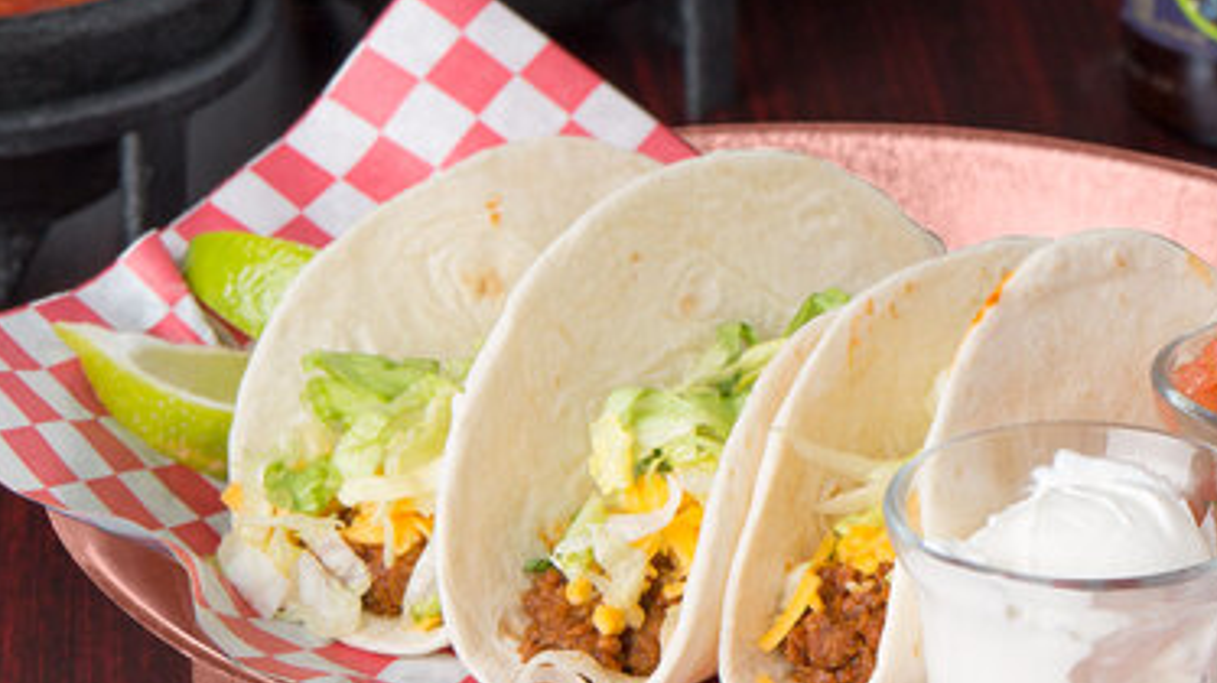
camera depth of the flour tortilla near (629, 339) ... 76.2 centimetres
